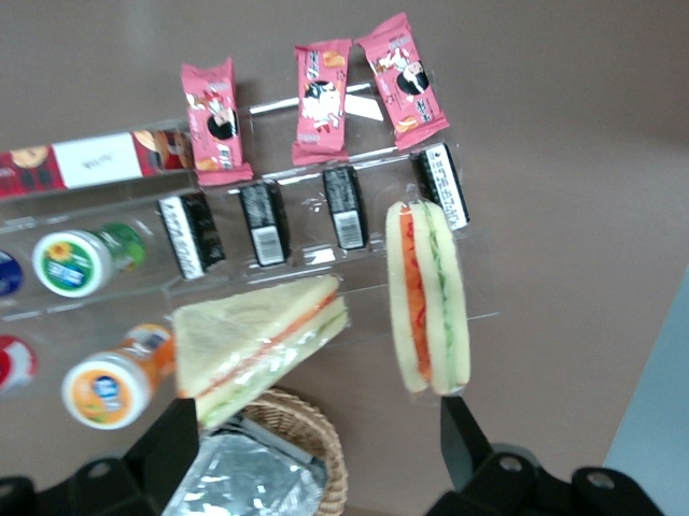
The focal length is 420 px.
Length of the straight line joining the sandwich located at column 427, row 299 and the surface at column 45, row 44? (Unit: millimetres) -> Estimated: 508 millimetres.
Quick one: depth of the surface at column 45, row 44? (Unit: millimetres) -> 462 millimetres or so.
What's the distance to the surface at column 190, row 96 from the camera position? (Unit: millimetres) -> Looks like 411 millimetres.
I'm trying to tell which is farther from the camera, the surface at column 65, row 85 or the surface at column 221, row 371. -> The surface at column 65, row 85 is the more distant one.
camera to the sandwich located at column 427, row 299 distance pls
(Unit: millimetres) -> Somewhere near 296 millimetres.
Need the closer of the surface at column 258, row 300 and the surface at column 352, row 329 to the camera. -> The surface at column 258, row 300.
